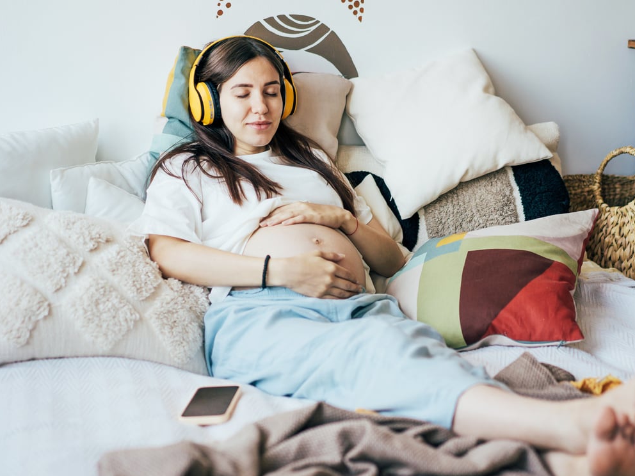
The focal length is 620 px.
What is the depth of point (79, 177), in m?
1.606
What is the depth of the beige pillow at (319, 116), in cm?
181.5
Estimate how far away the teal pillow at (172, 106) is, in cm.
169.4
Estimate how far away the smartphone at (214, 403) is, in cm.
109.1
